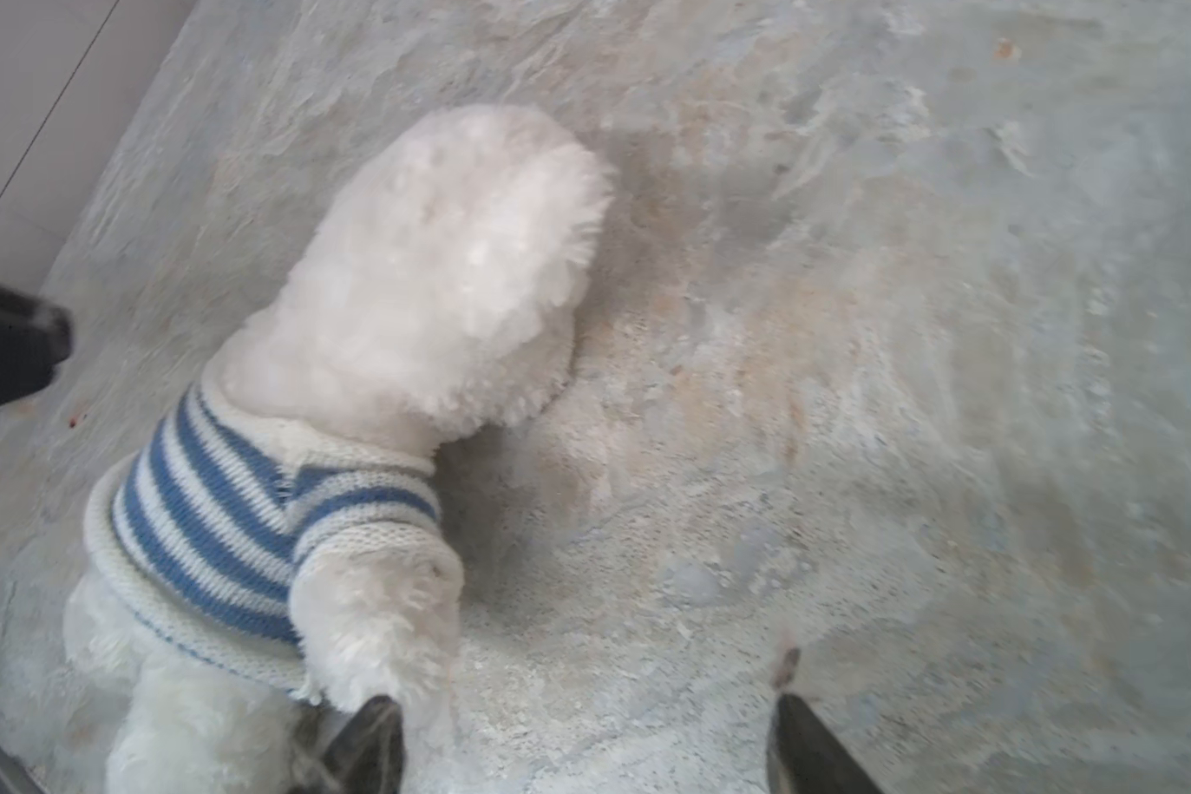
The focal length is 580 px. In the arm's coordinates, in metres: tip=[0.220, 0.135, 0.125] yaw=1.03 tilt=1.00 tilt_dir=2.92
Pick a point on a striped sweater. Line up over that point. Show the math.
Striped sweater: pixel (206, 524)
Spot straight below the gripper: (725, 717)
Gap right in the image ~ -0.139 m
Gap up in the image ~ 0.054 m
Image right, in the arm's axes = (cos(yaw), sin(yaw)) = (cos(1.03), sin(1.03)) = (0.515, 0.857)
Image up, in the arm's axes = (-sin(yaw), cos(yaw)) = (-0.857, 0.515)
Move = gap right * image right + gap up * image up = -0.139 * (0.515, 0.857) + 0.054 * (-0.857, 0.515) = (-0.118, -0.091) m
Target = tip + move = (0.220, 0.135) + (-0.118, -0.091) = (0.102, 0.044) m
Length of the move = sqrt((-0.118)**2 + (-0.091)**2) = 0.149 m
Already lined up (within 0.02 m)? 0.149 >= 0.02, so no
